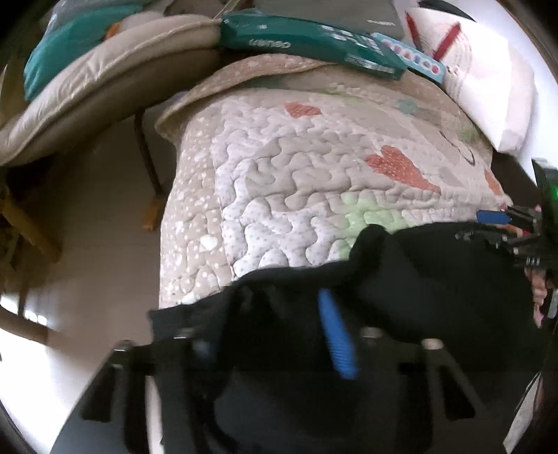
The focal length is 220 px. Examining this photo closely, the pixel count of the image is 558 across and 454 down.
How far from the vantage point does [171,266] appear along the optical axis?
0.150m

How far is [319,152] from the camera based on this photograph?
0.178 m

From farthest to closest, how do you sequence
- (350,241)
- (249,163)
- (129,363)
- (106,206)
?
(106,206)
(249,163)
(350,241)
(129,363)

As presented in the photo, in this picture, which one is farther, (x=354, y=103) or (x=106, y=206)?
(x=106, y=206)

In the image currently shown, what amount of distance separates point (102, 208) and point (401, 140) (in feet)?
2.412

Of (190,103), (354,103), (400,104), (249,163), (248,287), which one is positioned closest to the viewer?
(248,287)

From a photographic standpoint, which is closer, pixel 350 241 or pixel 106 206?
pixel 350 241

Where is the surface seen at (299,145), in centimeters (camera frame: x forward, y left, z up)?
(17.9, -1.9, 7.9)

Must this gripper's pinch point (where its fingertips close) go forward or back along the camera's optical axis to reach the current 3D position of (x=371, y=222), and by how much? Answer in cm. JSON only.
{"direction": "forward", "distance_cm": 2.2}

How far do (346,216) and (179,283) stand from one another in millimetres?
130

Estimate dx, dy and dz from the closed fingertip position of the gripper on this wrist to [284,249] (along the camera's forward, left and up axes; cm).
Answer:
(0.3, -0.4, 2.6)

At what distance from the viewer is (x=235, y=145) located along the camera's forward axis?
176 millimetres

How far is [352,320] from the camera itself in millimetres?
84

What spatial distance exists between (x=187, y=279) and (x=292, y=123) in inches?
6.80

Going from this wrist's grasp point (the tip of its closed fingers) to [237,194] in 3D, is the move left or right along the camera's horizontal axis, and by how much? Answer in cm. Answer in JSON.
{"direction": "left", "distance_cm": 2.9}

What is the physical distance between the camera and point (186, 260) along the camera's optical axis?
0.468ft

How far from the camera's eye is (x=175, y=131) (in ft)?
0.808

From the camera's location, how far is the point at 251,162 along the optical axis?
0.167 metres

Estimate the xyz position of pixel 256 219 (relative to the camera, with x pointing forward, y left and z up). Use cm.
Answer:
(14.3, 1.4, 1.0)

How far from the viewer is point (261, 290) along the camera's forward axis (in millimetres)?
116

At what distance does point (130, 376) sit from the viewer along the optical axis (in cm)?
5.0

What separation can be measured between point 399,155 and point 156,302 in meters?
0.512

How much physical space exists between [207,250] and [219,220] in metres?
0.022

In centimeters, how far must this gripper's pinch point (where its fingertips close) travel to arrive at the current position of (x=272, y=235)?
3.6

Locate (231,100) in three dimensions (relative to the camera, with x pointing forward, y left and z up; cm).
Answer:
(21.4, 5.5, 15.9)

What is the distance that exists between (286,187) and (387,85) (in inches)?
13.53

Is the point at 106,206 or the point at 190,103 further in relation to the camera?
the point at 106,206
